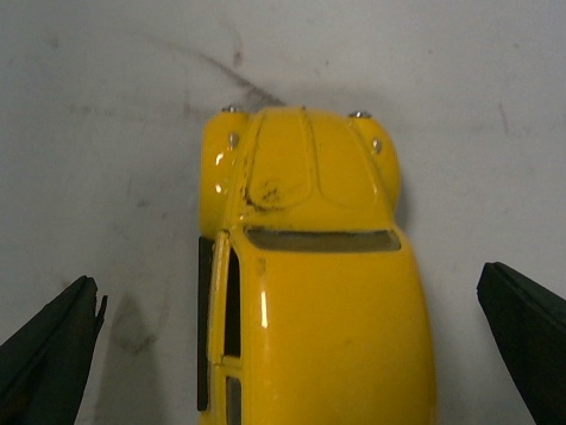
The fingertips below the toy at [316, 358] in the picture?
No
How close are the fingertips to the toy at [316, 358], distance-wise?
Approx. 0.025 m
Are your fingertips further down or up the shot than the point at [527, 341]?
Up
